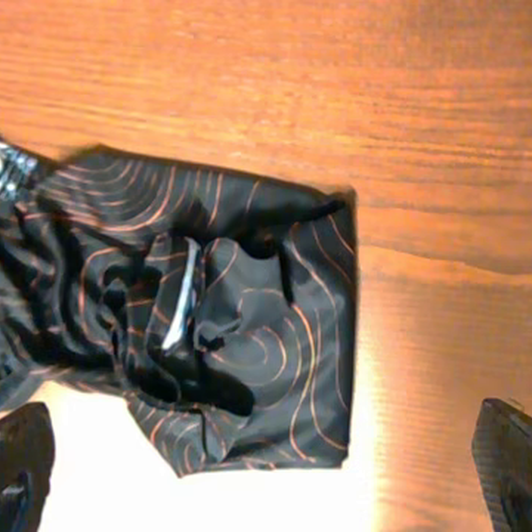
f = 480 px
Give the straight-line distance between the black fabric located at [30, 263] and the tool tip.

27 centimeters.

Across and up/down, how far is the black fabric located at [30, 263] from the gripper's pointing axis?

Left by 15 centimeters, then down by 6 centimeters.

